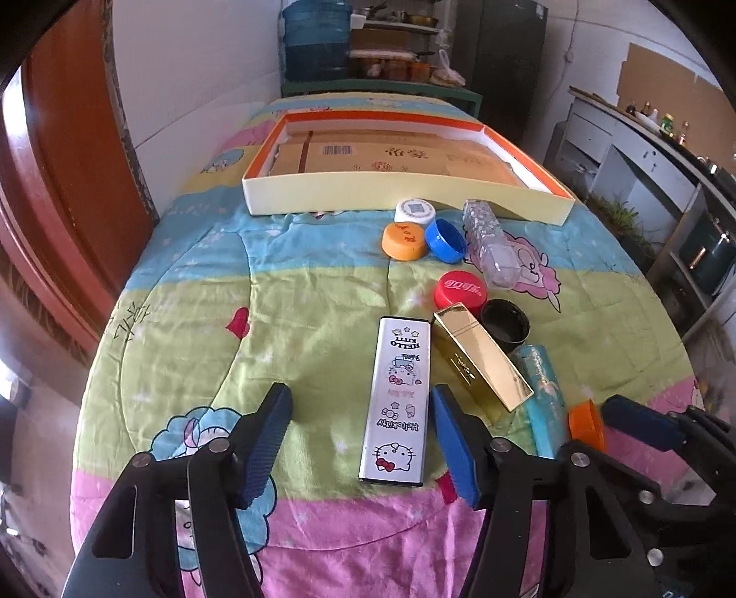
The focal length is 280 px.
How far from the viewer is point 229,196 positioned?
0.728 ft

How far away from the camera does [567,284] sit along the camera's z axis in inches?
6.89

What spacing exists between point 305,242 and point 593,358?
0.672 feet

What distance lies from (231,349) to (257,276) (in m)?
0.05

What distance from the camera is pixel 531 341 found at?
5.65 inches

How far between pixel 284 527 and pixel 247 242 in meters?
0.17

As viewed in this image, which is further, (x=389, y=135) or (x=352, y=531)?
(x=389, y=135)

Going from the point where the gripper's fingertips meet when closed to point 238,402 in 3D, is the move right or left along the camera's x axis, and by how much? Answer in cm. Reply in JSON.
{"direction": "left", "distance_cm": 5.7}

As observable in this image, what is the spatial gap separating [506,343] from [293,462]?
0.11m

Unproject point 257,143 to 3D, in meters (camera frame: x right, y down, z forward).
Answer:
(-0.143, -0.233, 0.316)

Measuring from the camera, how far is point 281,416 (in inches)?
4.09

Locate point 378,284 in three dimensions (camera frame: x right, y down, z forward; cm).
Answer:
(0.9, -1.7, 16.4)

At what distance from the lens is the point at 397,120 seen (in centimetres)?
33.4

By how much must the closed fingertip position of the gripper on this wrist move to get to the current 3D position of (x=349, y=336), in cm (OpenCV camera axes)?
(-0.6, -2.4, 1.1)

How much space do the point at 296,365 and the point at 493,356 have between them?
0.301 ft

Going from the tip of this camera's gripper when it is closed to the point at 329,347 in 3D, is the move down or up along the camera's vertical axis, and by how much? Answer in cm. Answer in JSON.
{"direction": "up", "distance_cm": 1.9}

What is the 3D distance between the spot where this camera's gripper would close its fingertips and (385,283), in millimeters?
65

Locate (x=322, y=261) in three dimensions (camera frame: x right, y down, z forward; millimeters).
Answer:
(-25, -33, 171)

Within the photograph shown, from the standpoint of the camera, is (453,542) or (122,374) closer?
(453,542)

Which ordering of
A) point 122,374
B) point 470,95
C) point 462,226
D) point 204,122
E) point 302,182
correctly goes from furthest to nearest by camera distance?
1. point 470,95
2. point 204,122
3. point 462,226
4. point 302,182
5. point 122,374

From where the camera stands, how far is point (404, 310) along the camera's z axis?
0.505 ft

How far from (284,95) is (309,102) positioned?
472mm

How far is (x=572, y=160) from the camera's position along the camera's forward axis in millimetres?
1076

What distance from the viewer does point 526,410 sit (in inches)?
4.63

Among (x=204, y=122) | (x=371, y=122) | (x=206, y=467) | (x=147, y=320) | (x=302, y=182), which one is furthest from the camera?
(x=371, y=122)

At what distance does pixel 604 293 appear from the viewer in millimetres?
174

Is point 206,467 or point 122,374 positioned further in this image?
point 122,374
